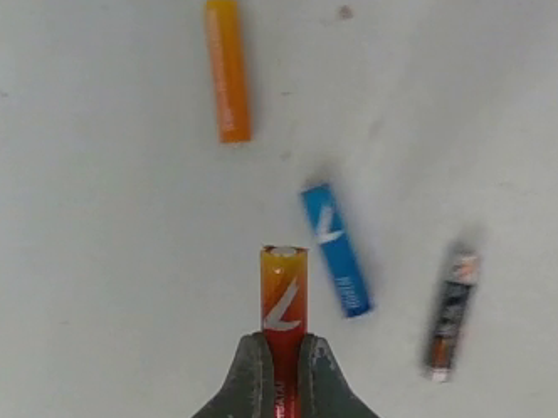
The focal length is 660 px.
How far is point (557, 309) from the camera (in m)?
0.215
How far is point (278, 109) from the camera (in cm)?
20.6
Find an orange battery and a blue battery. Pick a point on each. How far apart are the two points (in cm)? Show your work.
Orange battery: pixel (222, 12), depth ≈ 19.4 cm
Blue battery: pixel (326, 219), depth ≈ 20.2 cm
Gap across the image ≈ 6.8 cm
Depth gap = 20.2 - 19.4 = 0.8 cm
Distance = sqrt(gap across the image^2 + depth gap^2) = sqrt(6.8^2 + 0.8^2) = 6.8 cm
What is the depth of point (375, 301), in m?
0.215
